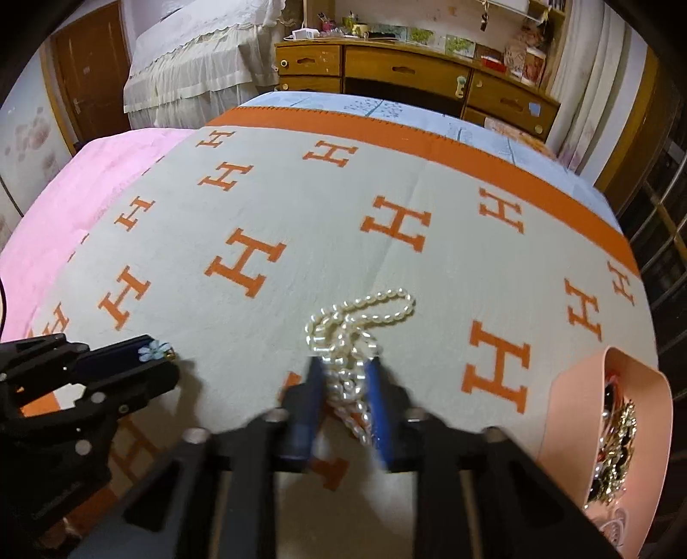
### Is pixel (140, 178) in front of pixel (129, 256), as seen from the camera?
No.

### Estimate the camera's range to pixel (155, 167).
246 mm.

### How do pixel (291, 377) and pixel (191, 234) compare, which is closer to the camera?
Pixel (291, 377).

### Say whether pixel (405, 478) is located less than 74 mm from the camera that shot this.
No.

